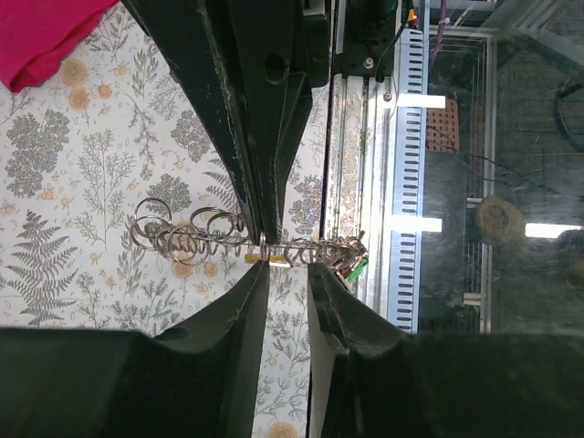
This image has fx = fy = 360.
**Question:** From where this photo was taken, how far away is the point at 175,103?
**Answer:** Estimated at 19.5 inches.

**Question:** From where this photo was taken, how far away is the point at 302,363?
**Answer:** Estimated at 18.0 inches.

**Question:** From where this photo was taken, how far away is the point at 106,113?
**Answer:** Estimated at 19.5 inches.

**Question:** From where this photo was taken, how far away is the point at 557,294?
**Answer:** Estimated at 18.0 inches.

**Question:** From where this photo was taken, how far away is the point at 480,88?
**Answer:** Estimated at 19.1 inches.

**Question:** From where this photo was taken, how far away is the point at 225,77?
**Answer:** Estimated at 4.8 inches.

